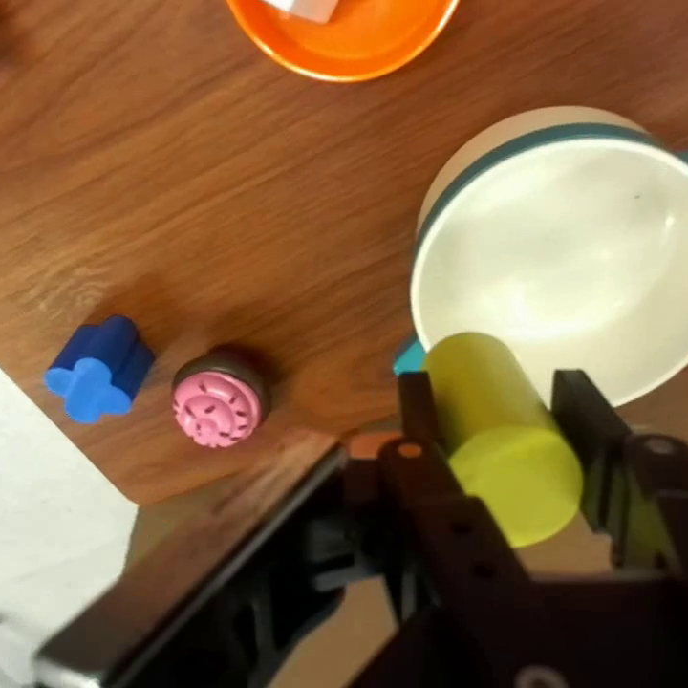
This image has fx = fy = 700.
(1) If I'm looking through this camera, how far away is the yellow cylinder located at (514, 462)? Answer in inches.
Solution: 5.1 in
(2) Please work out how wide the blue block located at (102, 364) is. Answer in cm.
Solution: 4.4 cm
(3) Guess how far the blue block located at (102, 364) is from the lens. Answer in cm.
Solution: 33.5 cm
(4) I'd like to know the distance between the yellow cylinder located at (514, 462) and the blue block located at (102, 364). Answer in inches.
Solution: 10.1 in
